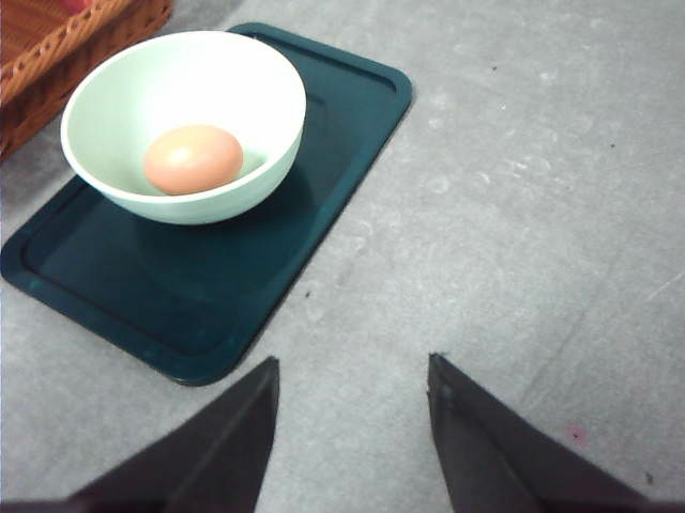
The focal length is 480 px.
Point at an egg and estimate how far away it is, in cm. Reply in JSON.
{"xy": [191, 159], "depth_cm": 27.8}
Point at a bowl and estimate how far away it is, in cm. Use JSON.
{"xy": [227, 80], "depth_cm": 30.8}
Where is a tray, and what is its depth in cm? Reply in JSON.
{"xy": [182, 296], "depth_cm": 27.6}
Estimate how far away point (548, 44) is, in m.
0.395
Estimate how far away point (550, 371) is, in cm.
25.9
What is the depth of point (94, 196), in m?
0.313
